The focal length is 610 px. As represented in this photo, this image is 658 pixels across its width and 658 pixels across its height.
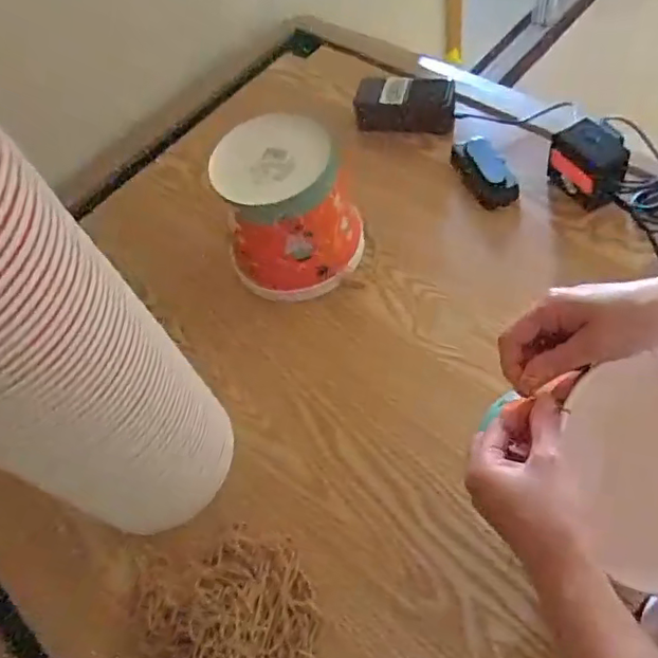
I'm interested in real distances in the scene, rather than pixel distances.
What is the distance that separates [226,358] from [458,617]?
1.192ft

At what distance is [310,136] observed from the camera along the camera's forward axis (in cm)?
64.1

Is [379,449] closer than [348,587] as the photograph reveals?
No

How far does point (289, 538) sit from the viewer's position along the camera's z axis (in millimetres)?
572

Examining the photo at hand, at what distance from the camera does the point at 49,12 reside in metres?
1.219

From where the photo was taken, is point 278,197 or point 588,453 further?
point 278,197

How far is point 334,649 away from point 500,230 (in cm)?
49.6

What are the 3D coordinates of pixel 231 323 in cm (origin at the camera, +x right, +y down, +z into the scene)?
(-11.6, -0.7, 72.3)

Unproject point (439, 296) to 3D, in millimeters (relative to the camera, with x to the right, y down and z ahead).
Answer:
(126, -37, 696)

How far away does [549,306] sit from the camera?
1.364ft

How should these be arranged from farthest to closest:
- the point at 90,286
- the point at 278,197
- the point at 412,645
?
the point at 278,197 > the point at 412,645 > the point at 90,286

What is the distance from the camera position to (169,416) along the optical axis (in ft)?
1.827

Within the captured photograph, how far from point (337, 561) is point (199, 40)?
3.545 ft

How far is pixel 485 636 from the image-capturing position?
511mm

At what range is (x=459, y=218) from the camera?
763 millimetres

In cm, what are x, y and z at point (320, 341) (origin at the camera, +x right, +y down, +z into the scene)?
(-1.0, 1.4, 67.7)

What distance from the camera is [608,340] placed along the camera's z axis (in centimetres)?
40.1

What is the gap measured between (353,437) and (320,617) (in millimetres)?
170

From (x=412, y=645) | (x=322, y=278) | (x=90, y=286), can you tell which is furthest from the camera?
(x=322, y=278)

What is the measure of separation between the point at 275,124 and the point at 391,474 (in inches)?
15.28

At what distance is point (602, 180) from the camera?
26.70 inches

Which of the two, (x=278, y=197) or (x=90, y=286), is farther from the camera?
(x=278, y=197)

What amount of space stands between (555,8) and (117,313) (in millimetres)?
2455
